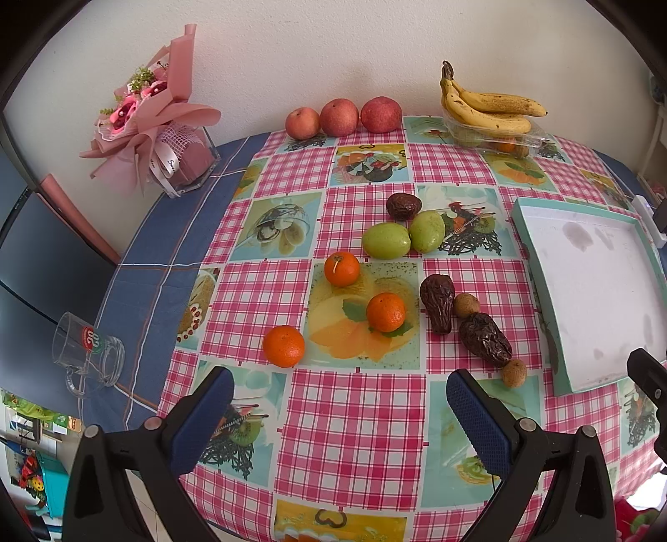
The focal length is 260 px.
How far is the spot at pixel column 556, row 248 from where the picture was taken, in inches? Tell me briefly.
The depth is 9.1 in.
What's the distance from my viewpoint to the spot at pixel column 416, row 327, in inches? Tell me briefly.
Maybe 9.2 in.
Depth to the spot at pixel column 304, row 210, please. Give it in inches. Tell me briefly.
It's roughly 13.3 in from the lens.
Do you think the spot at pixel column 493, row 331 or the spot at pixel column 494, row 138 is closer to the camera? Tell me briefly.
That's the spot at pixel column 493, row 331.
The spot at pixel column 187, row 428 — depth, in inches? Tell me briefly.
Estimated at 2.5 in.
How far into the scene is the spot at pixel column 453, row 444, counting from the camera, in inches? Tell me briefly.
About 6.8 in.
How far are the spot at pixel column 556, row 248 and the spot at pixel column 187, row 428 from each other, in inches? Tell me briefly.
Straight line: 14.9 in.
